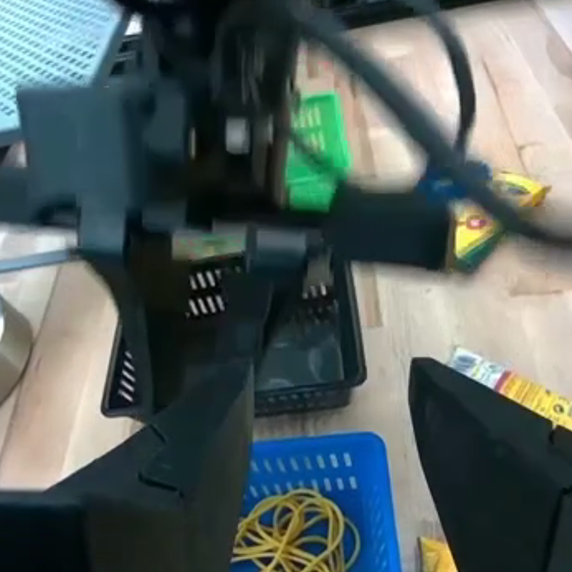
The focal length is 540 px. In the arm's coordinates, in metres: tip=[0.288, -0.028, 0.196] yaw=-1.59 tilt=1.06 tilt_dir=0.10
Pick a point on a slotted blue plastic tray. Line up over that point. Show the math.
Slotted blue plastic tray: at (334, 463)
Where the gripper would land: below the picture
Offset right in the picture ~ -0.021 m
Offset up in the picture ~ 0.052 m
Picture right, in the arm's axes = (cos(yaw), sin(yaw)) = (cos(-1.59), sin(-1.59)) = (-0.019, -1.000)
Picture up, in the arm's axes = (-sin(yaw), cos(yaw)) = (1.000, -0.019)
Move = offset right * picture right + offset up * picture up = -0.021 * (-0.019, -1.000) + 0.052 * (1.000, -0.019) = (0.052, 0.020) m
New position = tip + move = (0.288, -0.028) + (0.052, 0.020) = (0.340, -0.008) m
Distance to move = sqrt(0.052**2 + 0.020**2) = 0.056 m
Lined up already (within 0.02 m)? 0.056 >= 0.02, so no
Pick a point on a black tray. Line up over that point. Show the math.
Black tray: at (323, 328)
Where the gripper would land: below the picture
Offset right in the picture ~ -0.028 m
Offset up in the picture ~ 0.163 m
Picture right, in the arm's axes = (cos(yaw), sin(yaw)) = (cos(-1.59), sin(-1.59)) = (-0.019, -1.000)
Picture up, in the arm's axes = (-sin(yaw), cos(yaw)) = (1.000, -0.019)
Move = offset right * picture right + offset up * picture up = -0.028 * (-0.019, -1.000) + 0.163 * (1.000, -0.019) = (0.164, 0.025) m
New position = tip + move = (0.288, -0.028) + (0.164, 0.025) = (0.452, -0.003) m
Distance to move = sqrt(0.164**2 + 0.025**2) = 0.166 m
Lined up already (within 0.02 m)? 0.166 >= 0.02, so no
